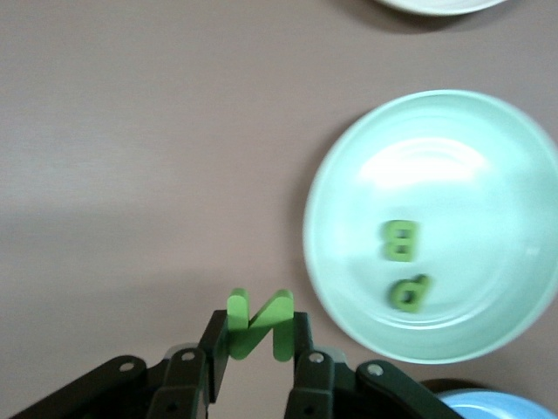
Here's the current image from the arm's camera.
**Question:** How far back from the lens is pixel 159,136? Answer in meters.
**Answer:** I'd say 0.246 meters.

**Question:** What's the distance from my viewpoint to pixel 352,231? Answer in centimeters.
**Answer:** It's 25.6 centimeters away.

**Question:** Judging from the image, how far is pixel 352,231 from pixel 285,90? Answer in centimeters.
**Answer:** About 11.7 centimeters.

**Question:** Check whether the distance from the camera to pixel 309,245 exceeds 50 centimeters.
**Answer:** Nope

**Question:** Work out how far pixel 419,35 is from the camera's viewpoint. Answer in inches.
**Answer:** The camera is 9.9 inches from pixel 419,35.

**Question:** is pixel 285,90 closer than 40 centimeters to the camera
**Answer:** Yep

